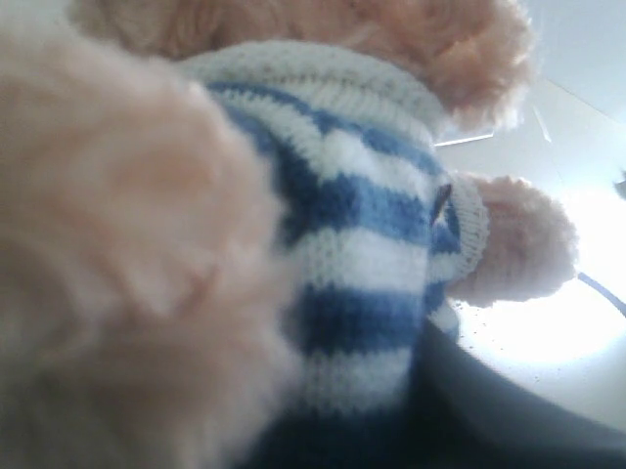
Find the depth of the surface at (625,284).
Answer:
roughly 84.0 cm
Which is farther away in this picture, the surface at (488,141) or the surface at (614,223)?
Answer:
the surface at (614,223)
Tell me whether the surface at (543,371) is closer to the camera than the surface at (623,170).
Answer:
yes
Is the surface at (504,154) less than 30 cm away from where the picture was taken?
Answer:
no
Find the distance between the surface at (583,93) and the camera.
Answer:
roughly 130.2 cm
How far from the surface at (614,223) is the surface at (625,284)?
Answer:
roughly 17.8 cm
